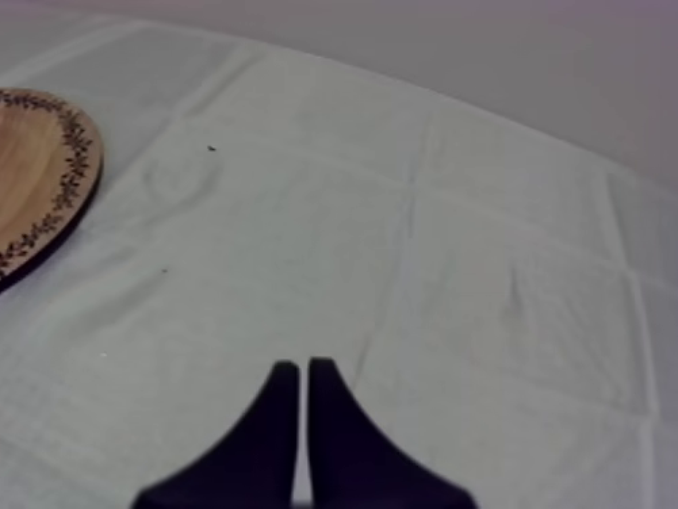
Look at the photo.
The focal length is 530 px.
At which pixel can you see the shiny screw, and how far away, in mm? Not in the image.
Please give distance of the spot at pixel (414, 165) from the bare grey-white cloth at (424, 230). About 87 millimetres.
